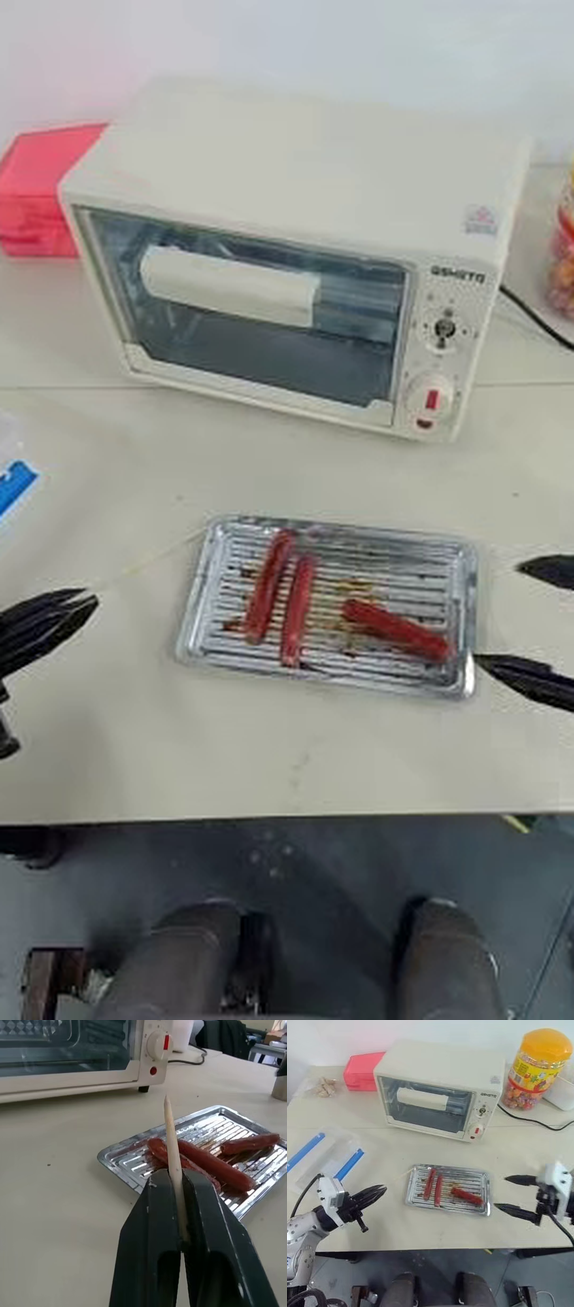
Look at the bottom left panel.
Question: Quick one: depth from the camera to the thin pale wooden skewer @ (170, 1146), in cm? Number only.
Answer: 11.6

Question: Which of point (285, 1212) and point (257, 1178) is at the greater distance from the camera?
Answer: point (257, 1178)

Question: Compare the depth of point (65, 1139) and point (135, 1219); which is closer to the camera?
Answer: point (135, 1219)

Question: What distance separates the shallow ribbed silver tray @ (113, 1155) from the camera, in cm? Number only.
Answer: 24.5

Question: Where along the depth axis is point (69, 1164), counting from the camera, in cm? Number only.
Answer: 23.5

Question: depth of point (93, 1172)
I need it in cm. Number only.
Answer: 22.9

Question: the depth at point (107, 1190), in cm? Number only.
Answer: 21.1

